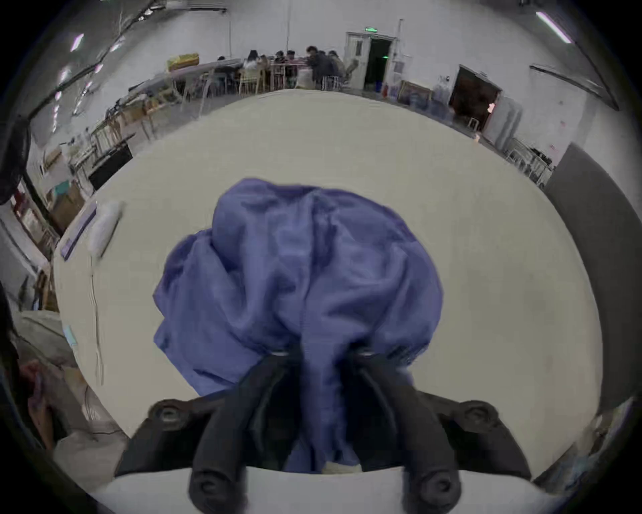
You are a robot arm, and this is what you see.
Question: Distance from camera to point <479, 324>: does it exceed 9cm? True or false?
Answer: True

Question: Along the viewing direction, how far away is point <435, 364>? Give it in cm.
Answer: 14.5

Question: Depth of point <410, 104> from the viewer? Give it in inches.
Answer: 156.0

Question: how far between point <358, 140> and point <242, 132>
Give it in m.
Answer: 0.296

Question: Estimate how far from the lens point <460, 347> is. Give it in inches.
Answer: 6.0

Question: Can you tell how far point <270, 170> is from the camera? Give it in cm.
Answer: 28.9

